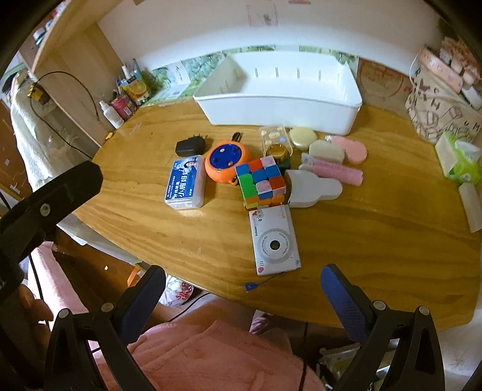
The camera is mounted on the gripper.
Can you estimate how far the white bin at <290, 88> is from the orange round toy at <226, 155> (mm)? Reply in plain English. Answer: The real-world distance between the orange round toy at <226, 155> and the white bin at <290, 88> is approximately 298 millimetres.
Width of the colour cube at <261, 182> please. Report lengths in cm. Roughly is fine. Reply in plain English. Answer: For the colour cube at <261, 182>, the width is 6 centimetres.
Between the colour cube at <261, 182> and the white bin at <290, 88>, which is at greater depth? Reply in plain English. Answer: Of the colour cube at <261, 182> and the white bin at <290, 88>, the one sitting further away is the white bin.
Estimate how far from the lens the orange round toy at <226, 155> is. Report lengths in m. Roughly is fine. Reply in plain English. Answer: Looking through the camera, the orange round toy at <226, 155> is about 0.32 metres away.
